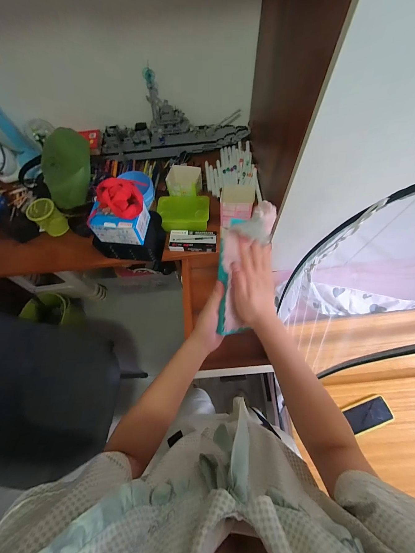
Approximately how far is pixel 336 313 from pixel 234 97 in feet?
2.942

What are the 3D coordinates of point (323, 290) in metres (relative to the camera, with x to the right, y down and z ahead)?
(0.415, 0.052, 0.806)

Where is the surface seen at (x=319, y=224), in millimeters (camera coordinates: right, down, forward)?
(429, -198, 866)

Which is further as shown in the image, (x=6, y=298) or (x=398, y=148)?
(x=6, y=298)

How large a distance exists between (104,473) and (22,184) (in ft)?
3.415

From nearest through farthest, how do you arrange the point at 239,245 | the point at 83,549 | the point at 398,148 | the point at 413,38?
the point at 83,549 < the point at 239,245 < the point at 413,38 < the point at 398,148

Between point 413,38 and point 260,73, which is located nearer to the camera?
point 413,38

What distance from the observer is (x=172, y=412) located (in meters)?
0.359

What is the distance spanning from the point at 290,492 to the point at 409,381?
0.861m

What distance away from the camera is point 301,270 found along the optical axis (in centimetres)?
66.9

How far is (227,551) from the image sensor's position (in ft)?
0.664

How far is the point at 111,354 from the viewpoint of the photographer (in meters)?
1.030

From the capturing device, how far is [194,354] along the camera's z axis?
36.5 cm

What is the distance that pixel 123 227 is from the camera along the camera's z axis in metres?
0.606

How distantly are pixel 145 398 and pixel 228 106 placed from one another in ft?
3.231

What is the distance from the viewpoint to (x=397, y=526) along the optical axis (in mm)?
191

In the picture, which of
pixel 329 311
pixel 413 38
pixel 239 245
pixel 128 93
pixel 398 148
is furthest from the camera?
pixel 128 93

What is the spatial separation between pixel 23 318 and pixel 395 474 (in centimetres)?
189.5

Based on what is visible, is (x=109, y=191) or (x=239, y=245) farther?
(x=109, y=191)

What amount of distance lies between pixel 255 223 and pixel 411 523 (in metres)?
0.335

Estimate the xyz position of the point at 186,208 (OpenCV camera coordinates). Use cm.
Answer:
(-7.1, -22.7, 74.9)

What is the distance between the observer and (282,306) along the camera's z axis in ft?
2.575

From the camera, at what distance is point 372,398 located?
2.613 feet
